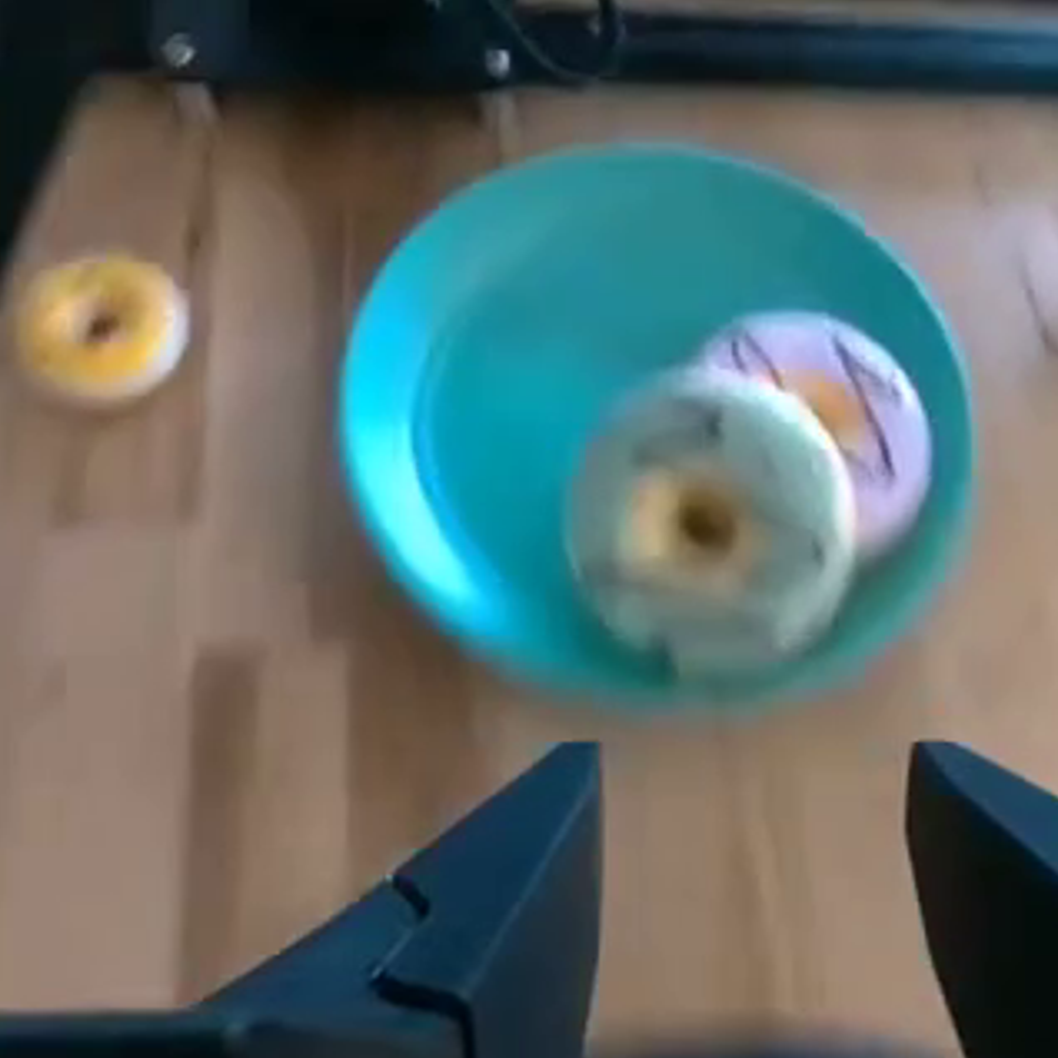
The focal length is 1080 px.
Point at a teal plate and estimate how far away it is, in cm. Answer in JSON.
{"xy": [560, 284], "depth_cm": 36.4}
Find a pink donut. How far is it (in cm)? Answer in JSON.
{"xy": [803, 351], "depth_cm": 33.7}
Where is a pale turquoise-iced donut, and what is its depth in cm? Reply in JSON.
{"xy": [713, 530], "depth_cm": 30.1}
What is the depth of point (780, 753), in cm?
32.4
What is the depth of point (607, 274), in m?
0.368
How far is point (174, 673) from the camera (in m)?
0.309
